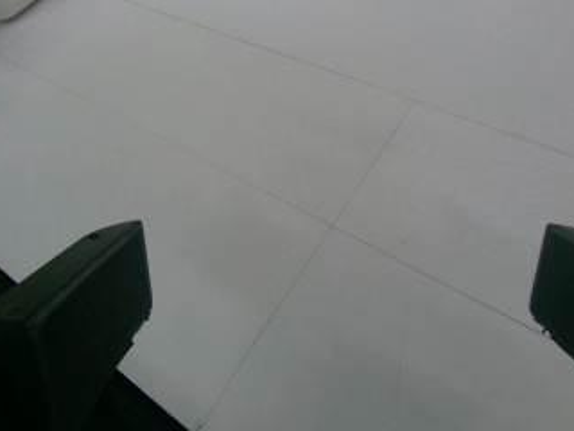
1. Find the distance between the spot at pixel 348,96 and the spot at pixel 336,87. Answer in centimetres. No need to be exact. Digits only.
1
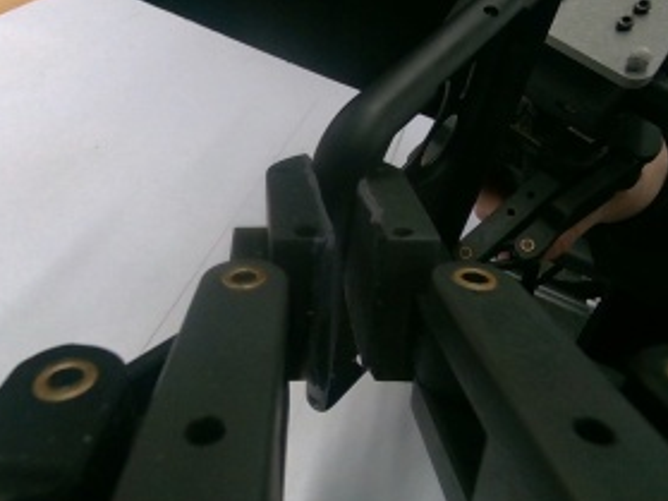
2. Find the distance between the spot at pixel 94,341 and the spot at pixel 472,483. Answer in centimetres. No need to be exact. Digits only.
25
